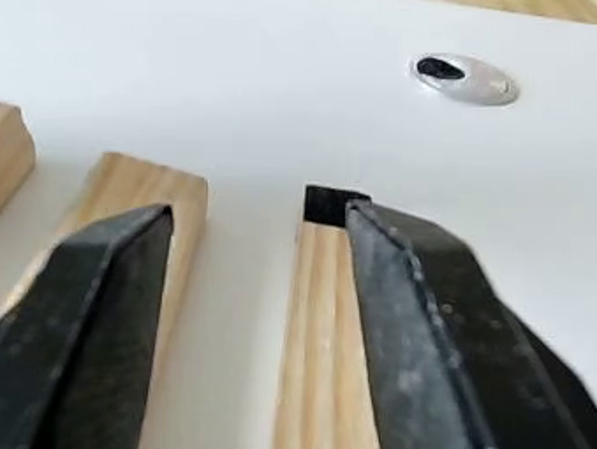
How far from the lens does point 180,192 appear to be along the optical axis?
158 millimetres

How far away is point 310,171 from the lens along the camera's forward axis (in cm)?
21.1

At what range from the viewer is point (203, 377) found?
13.9cm

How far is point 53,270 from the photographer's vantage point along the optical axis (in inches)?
2.67

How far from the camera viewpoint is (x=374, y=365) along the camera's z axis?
0.085 m

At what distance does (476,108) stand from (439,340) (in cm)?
23.3

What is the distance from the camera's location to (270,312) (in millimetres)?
158

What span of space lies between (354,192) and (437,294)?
13.8 cm

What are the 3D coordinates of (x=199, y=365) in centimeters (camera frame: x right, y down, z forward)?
(-2.6, 3.7, 14.1)

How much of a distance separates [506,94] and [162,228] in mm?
243

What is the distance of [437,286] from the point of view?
0.227 feet

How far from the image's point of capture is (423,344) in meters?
0.066

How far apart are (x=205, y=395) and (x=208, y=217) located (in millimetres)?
65

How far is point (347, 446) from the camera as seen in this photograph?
5.15 inches

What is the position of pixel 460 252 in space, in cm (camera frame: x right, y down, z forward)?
(2.2, 0.4, 7.5)

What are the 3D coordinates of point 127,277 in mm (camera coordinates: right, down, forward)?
(-24, 7, 75)
